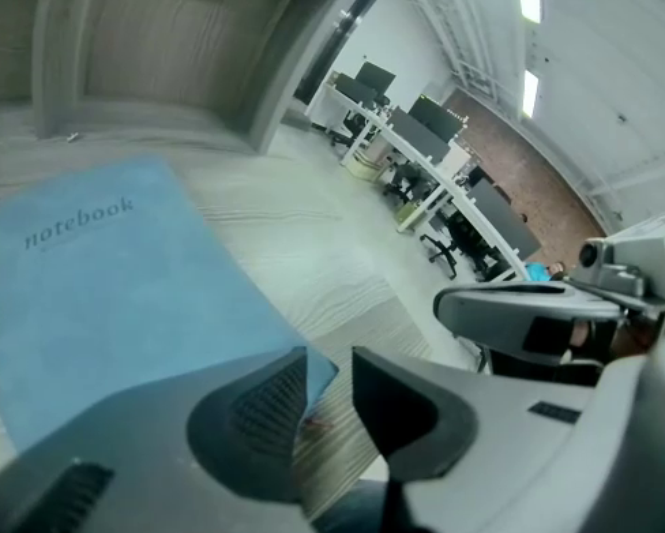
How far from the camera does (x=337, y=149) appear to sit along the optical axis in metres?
2.82

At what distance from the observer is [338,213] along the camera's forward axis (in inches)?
9.80

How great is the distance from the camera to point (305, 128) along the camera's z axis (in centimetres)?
260.9

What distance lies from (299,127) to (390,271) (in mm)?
2388

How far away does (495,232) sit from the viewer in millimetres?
1561

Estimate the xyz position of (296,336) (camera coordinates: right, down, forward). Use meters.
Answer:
(-0.024, 0.047, 0.135)

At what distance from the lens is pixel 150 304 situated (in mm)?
88

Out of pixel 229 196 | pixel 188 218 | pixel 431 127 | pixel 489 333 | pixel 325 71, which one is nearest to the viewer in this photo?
pixel 489 333

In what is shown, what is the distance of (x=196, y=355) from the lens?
3.77 inches

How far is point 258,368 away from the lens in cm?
8.1

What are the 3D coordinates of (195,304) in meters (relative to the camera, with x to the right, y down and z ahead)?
(-0.076, 0.022, 0.102)

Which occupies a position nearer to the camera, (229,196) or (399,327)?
(229,196)

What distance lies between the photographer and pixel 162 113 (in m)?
0.17

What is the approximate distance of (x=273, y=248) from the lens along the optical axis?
6.28 inches

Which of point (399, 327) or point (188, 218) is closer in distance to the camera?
point (188, 218)

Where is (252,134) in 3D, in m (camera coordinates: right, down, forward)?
(-0.109, -0.178, 0.235)

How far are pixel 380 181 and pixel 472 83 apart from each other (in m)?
3.43

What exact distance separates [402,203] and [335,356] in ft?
10.06

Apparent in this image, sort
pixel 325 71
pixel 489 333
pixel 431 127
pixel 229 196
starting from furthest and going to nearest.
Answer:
pixel 325 71
pixel 431 127
pixel 229 196
pixel 489 333

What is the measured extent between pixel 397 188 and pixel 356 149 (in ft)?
2.65

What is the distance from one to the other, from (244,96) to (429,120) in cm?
224.2

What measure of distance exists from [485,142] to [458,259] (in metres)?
2.90

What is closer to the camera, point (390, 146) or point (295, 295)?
point (295, 295)
